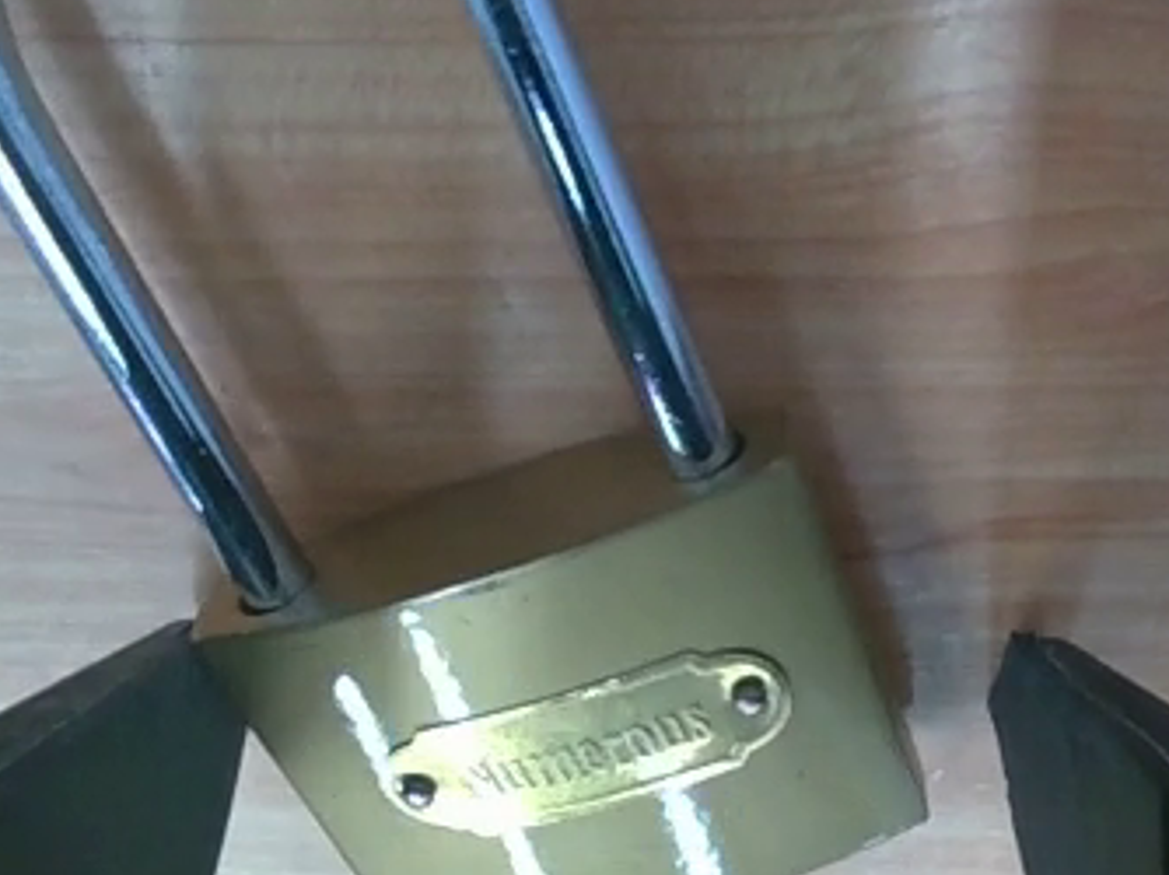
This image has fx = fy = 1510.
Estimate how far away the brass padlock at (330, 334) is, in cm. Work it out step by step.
Real size ≈ 4.6 cm
Edges: (144, 428), (627, 186)
Size in the image = sqrt((627 - 144)^2 + (428 - 186)^2) = 540 px
Depth = focal length * real size / size in the image = 1510 * 4.6 / 540 = 12.9 cm
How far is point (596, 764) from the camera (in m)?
0.135
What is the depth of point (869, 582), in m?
0.145
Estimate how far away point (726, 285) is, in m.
0.127
